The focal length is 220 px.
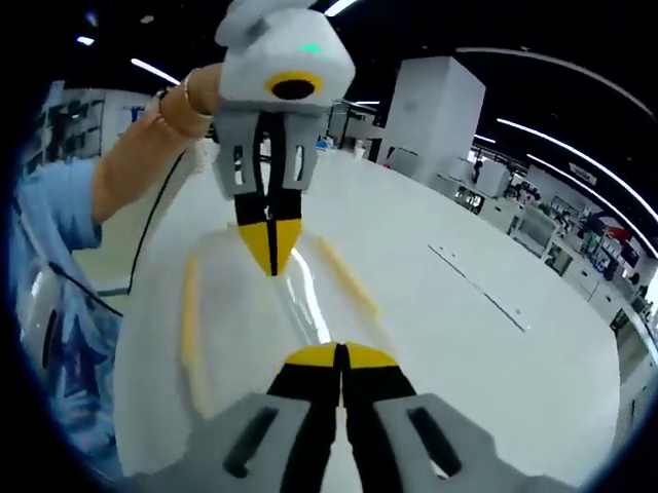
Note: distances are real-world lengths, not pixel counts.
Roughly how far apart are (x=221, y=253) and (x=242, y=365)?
0.193 m

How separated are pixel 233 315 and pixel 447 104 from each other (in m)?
3.285

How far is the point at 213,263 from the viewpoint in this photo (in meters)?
0.277

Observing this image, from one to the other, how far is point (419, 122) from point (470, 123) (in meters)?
0.936

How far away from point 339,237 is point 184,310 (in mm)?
298

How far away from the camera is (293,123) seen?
0.435ft

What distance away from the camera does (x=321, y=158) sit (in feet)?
4.042

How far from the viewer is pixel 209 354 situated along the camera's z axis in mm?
163

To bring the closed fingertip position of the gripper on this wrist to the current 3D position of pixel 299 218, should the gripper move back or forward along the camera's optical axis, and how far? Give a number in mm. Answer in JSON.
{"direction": "forward", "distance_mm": 31}

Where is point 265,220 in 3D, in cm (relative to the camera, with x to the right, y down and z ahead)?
(-5.4, -2.0, 14.6)

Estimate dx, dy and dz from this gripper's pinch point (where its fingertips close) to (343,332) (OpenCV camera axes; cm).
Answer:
(-0.8, 3.8, 10.2)

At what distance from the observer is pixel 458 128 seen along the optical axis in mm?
2515

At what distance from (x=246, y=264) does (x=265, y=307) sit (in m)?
0.089

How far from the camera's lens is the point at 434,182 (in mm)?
2840

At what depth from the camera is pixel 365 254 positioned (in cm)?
38.1

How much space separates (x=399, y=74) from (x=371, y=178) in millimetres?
3255

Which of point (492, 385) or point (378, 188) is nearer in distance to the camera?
point (492, 385)

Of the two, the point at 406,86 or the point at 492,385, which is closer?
the point at 492,385

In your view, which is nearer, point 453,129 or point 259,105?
point 259,105

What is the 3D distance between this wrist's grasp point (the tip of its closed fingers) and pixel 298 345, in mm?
103

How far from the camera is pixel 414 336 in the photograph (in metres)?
0.239

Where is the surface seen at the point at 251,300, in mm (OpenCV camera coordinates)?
(-108, 62, 239)

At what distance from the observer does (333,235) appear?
0.419 m

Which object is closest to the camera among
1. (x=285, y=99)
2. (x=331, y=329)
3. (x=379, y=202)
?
(x=285, y=99)

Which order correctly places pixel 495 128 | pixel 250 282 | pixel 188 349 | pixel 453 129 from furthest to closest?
pixel 495 128, pixel 453 129, pixel 250 282, pixel 188 349

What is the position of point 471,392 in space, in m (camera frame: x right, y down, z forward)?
(0.146, 0.162, 0.169)

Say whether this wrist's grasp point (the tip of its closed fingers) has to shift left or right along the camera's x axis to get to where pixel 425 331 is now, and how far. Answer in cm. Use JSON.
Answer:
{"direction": "right", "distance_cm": 9.6}
